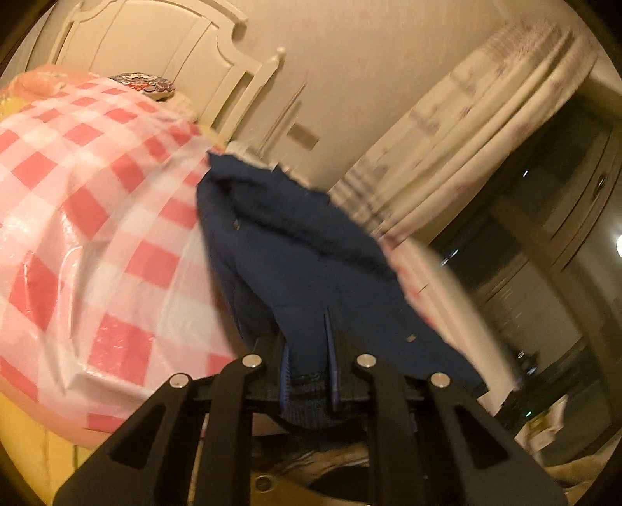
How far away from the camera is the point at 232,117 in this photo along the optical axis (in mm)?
1046

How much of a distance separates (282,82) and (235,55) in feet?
0.971

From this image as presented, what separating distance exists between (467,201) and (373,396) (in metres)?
1.373

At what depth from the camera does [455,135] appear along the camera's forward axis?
32.19 inches

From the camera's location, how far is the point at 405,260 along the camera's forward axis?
2.892ft

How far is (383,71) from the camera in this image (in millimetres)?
1013

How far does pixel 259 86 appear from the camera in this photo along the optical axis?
3.136 feet

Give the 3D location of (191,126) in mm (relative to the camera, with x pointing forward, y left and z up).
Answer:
(494, 301, 328)

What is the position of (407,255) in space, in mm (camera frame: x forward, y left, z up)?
(884, -379, 0)

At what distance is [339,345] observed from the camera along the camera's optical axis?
0.287ft

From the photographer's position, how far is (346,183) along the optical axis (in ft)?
3.895

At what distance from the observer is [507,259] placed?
952mm

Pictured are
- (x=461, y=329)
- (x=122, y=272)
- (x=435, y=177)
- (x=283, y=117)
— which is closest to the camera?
(x=122, y=272)

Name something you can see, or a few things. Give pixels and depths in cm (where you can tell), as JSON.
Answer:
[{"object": "patterned cushion", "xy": [142, 84], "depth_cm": 58.9}, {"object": "dark window", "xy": [544, 218]}, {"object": "cream headboard", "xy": [156, 43]}]

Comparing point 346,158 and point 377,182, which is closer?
point 377,182

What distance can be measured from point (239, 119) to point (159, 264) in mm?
1097

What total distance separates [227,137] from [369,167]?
750 mm

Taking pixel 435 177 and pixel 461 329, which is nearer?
pixel 461 329
